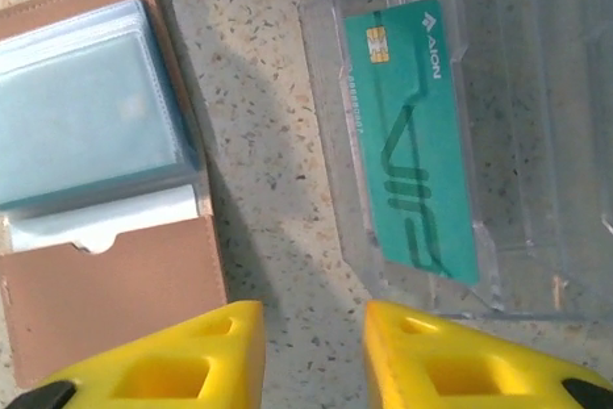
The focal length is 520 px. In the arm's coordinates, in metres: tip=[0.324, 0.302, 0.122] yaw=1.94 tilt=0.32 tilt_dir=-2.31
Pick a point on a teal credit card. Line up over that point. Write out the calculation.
Teal credit card: pixel (401, 80)
Where the gripper would land: (353, 176)
Error right in the image ≈ 0.017 m
Error up in the image ≈ 0.039 m
Image right, in the arm's axes = (cos(yaw), sin(yaw)) = (cos(1.94), sin(1.94)) = (-0.361, 0.933)
Image up, in the arm's axes = (-sin(yaw), cos(yaw)) = (-0.933, -0.361)
Move = error right * image right + error up * image up = 0.017 * (-0.361, 0.933) + 0.039 * (-0.933, -0.361) = (-0.043, 0.002) m
Goal = tip + move = (0.324, 0.302) + (-0.043, 0.002) = (0.281, 0.304) m
Distance to move = sqrt((-0.043)^2 + 0.002^2) = 0.043 m
Lined up before the move (within 0.02 m)? 0.043 >= 0.02, so no
